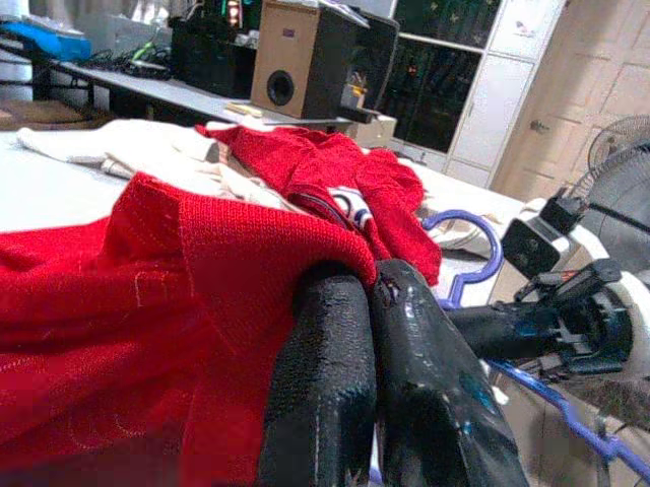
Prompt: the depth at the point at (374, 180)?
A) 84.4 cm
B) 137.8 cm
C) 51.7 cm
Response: C

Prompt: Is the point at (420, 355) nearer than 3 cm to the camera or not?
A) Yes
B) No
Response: B

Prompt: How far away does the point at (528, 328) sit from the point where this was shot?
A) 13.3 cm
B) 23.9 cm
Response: B

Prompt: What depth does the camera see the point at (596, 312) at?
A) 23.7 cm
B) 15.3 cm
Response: A

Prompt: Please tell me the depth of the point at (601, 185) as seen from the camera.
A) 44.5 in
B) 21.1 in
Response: A

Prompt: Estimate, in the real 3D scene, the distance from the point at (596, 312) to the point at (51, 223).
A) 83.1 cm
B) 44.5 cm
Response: B

